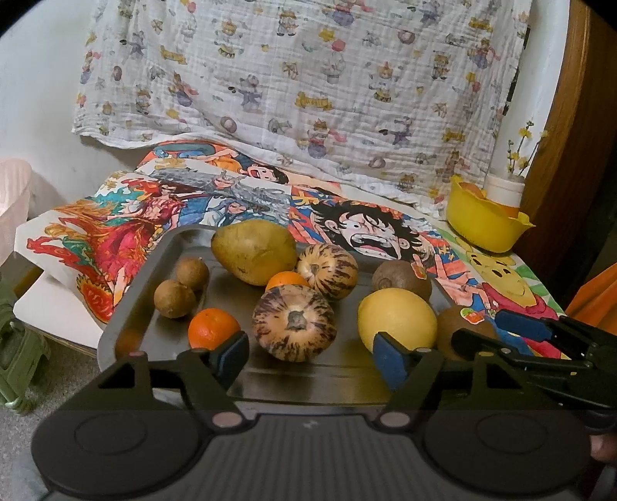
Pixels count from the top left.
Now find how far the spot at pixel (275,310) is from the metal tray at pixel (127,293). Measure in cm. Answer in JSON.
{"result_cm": 10.7}
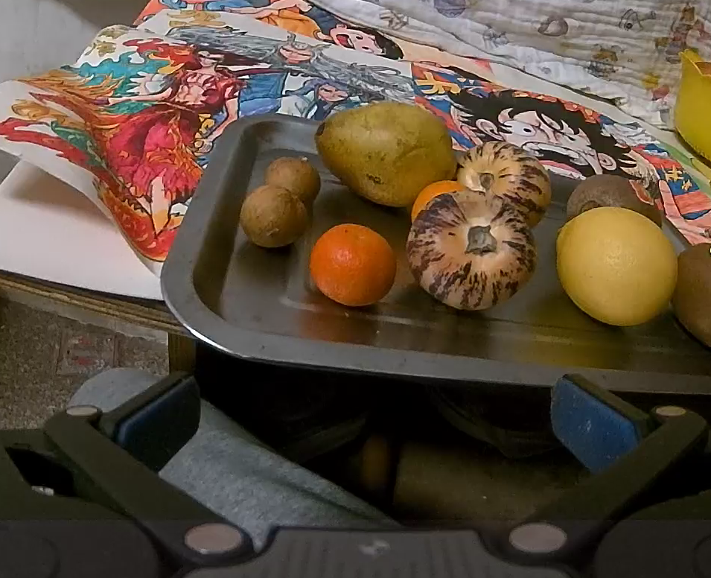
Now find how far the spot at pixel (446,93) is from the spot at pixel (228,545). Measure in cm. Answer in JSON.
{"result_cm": 47.6}
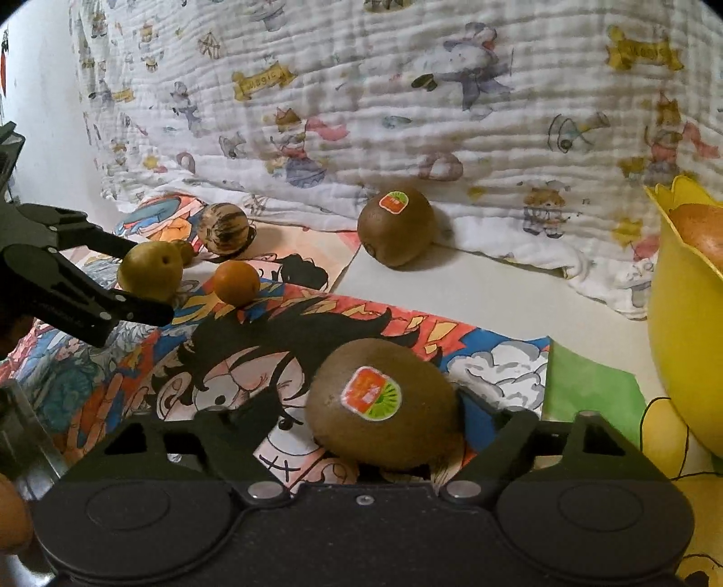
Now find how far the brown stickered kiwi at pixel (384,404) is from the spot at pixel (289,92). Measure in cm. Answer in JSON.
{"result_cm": 26.6}
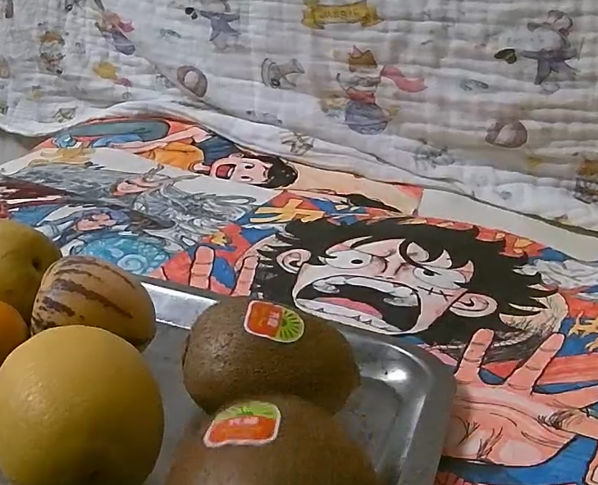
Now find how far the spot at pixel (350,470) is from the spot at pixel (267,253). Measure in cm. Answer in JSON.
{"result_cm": 27.7}
